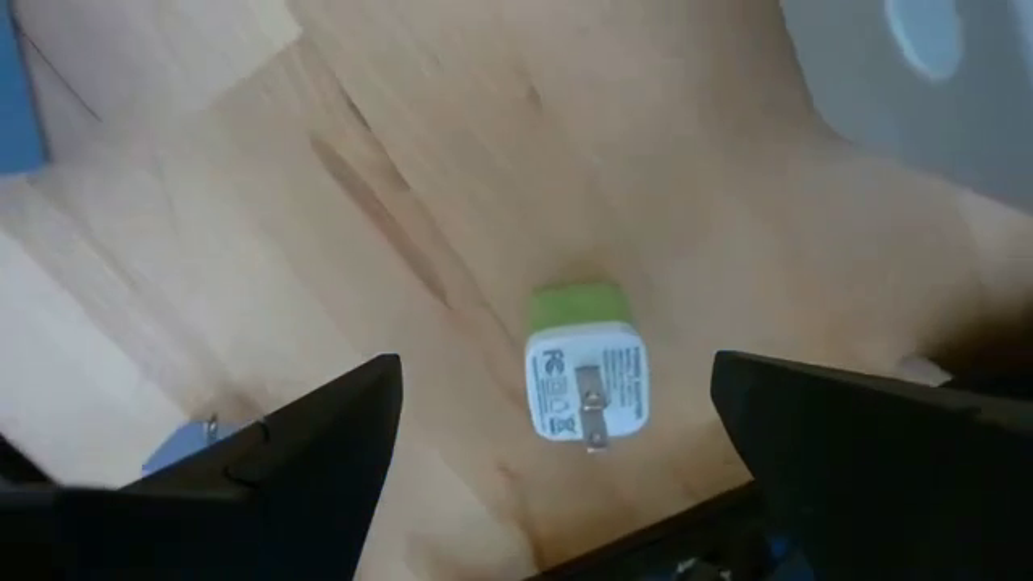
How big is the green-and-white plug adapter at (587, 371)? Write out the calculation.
Physical span ≈ 5.0 cm
Opposite edges: (581, 284), (593, 451)
Apparent span = √((593 - 581)² + (451 - 284)²) = 167 px
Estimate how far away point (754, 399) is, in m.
0.092
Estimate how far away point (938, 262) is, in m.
0.163
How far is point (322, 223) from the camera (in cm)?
16.3
